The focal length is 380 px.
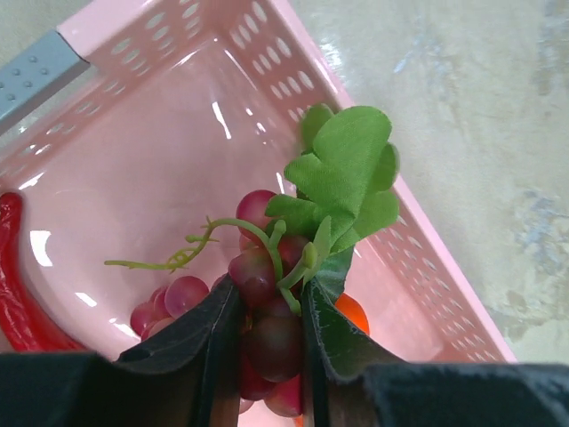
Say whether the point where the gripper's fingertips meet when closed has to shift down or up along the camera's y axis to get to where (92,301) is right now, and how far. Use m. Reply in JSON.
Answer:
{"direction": "down", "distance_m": 0.025}

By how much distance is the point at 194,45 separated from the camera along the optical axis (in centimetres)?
20.0

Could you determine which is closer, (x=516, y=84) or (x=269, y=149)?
(x=269, y=149)

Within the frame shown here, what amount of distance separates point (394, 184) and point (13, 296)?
18.9 centimetres

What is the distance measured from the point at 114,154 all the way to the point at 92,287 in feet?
0.250

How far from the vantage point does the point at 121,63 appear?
0.151 meters

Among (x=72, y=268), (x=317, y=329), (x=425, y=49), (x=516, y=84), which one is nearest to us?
(x=317, y=329)

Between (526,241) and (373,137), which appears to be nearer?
(373,137)

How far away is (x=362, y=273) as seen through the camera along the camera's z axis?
0.839 ft

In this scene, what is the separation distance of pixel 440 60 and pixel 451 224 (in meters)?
0.111

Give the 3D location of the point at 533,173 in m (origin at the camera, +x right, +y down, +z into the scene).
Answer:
(0.184, -0.030, 0.276)

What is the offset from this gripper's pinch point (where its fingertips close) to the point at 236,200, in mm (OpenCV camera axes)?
(-25, -33, 77)

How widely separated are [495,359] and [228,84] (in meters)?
0.212

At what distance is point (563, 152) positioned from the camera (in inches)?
10.98

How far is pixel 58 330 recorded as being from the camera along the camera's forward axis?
8.23 inches

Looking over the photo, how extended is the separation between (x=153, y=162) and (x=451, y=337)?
22.1 cm

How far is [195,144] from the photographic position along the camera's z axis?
21.4 centimetres

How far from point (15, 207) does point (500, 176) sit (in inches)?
11.81

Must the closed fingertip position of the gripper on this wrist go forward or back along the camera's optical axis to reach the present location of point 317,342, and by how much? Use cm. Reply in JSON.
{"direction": "back", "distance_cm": 6.9}

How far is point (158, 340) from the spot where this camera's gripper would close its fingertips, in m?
0.074

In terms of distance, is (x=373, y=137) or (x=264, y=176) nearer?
(x=373, y=137)

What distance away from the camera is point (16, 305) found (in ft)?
0.624

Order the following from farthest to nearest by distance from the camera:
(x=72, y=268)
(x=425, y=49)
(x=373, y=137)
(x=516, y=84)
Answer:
(x=516, y=84)
(x=425, y=49)
(x=72, y=268)
(x=373, y=137)

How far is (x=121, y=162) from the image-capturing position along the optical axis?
8.14 inches

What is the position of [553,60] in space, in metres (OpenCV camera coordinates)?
(0.187, -0.107, 0.260)

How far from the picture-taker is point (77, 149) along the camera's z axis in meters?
0.201

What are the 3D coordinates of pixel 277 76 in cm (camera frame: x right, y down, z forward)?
(-0.3, -6.3, 17.6)
